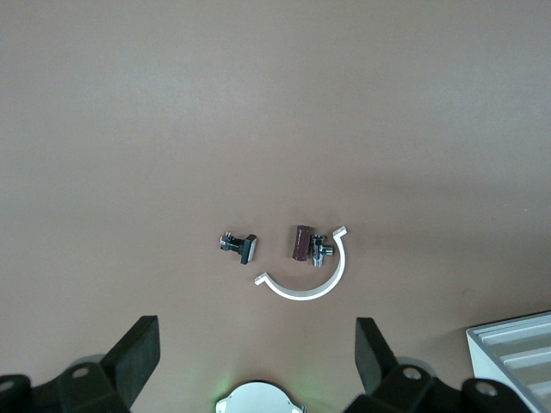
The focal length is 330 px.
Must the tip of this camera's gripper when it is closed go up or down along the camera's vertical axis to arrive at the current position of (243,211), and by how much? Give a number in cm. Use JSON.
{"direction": "up", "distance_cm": 6.0}

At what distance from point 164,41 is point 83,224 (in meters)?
0.38

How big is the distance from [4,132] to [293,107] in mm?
535

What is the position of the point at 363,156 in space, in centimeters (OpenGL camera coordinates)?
(15.1, 9.6, -58.9)

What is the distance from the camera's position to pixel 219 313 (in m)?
0.68

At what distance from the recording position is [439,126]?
0.57m

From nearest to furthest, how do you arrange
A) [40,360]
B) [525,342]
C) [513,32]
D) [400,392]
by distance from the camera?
[400,392]
[513,32]
[525,342]
[40,360]

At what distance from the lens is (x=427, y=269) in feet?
2.08

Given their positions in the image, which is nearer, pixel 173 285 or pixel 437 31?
pixel 437 31

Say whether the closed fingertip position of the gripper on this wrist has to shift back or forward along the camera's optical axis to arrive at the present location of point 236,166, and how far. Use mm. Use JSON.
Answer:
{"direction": "forward", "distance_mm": 442}

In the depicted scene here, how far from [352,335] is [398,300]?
11.6 cm

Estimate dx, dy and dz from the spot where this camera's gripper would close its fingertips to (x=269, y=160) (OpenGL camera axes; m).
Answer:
(-0.005, 0.152, -0.436)

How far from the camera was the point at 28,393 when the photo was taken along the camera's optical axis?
9.9 centimetres

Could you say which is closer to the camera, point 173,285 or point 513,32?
point 513,32

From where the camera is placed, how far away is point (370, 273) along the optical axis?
0.64 metres

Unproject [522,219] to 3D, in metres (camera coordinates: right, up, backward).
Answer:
(0.444, -0.018, -0.602)

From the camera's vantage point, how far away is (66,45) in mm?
572

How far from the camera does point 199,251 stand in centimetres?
64.9

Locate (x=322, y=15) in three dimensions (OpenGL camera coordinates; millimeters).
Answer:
(72, 318, -541)

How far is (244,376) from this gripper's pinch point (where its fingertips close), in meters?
0.62

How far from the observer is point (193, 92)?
58.0 cm

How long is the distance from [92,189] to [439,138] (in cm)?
64.1

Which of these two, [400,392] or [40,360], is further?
[40,360]

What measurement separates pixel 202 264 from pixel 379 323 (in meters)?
0.37

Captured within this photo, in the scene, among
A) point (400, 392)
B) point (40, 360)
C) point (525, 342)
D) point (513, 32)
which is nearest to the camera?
point (400, 392)

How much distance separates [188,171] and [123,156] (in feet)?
0.41

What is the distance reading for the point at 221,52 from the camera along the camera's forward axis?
56.2 centimetres
